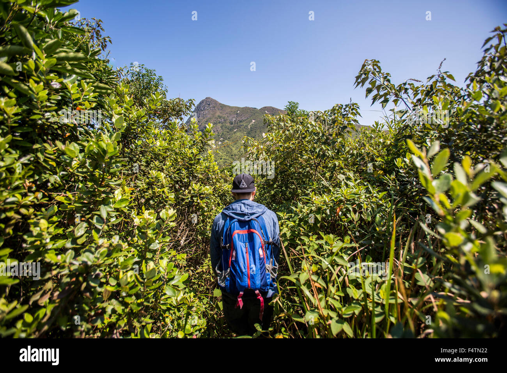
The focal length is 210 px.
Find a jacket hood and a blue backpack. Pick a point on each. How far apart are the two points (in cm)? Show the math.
Jacket hood: pixel (244, 209), depth ≈ 153.0 cm
Blue backpack: pixel (247, 258), depth ≈ 140.7 cm
Offset across the image ≈ 31.5 cm
Depth offset = 153.0 − 140.7 = 12.3 cm
Total distance = √(offset across the image² + depth offset²) = √(31.5² + 12.3²) = 33.8 cm
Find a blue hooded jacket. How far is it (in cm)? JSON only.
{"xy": [243, 215], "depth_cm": 151.0}
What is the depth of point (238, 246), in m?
1.423
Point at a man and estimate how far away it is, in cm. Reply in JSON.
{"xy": [238, 253], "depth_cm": 140.4}
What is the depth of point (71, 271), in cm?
85.3
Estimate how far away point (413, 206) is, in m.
1.502
